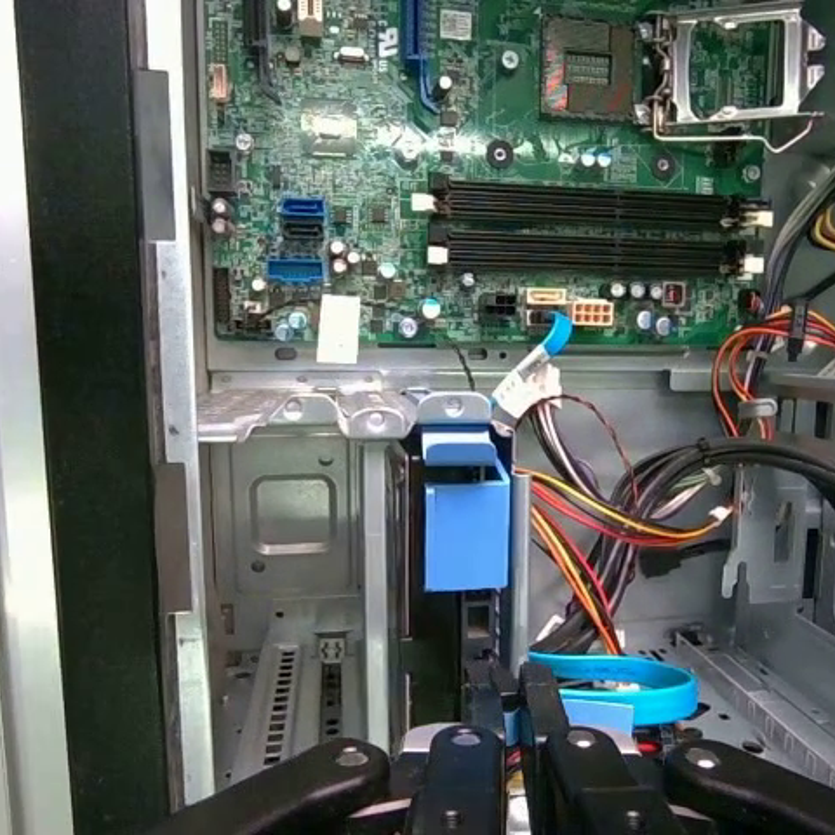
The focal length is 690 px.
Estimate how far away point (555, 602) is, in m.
0.327
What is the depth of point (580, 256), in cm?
29.8
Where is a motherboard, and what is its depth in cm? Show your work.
Position in the image: (446, 164)
Edge pixels: (204, 173), (761, 173)
Apparent span = 761 - 204 = 557 px
Real span: about 24.2 cm
Distance = focal length * real span / apparent span = 690 * 24.2 / 557 = 30.0 cm
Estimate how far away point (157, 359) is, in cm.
13.6
